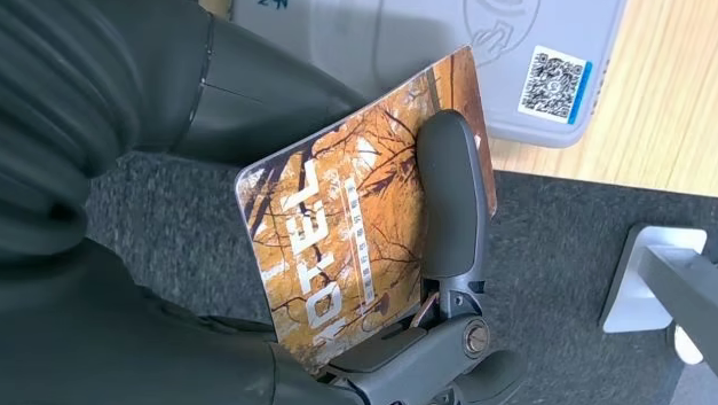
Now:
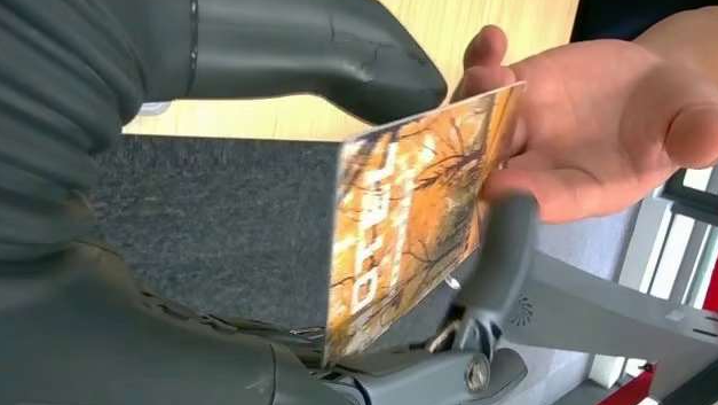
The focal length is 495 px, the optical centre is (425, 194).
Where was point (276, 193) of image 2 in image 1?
[505, 228]
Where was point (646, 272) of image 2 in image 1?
out of view
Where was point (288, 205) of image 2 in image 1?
[515, 243]
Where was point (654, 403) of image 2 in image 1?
out of view
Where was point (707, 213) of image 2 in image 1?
out of view
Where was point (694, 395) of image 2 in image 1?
out of view
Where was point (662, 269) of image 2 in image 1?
out of view
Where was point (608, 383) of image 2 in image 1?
out of view
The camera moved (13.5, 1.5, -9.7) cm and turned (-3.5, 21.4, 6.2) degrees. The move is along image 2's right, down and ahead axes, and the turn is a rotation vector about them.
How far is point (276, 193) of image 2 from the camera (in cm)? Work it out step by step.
Same point in image 1: (505, 228)
Lens distortion: small
Corrected for the turn = (505, 228) rotated by (3.5, -21.4, -6.2) degrees = (320, 199)
Parallax in x = 320 - 276 = 44 px
Pixels from centre = 320 - 425 = -105 px
Depth = (focal length * move right - pixels from centre * move ahead) / parallax = (495 * 13.5 - (-105) * (-9.7)) / 44 = (6682.5 - 1018.5) / 44 = 5664 / 44 = 128.7 cm
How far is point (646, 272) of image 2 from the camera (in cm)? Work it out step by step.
Same point in image 1: out of view, so can't triangulate
Estimated depth ≈ 327.3 cm
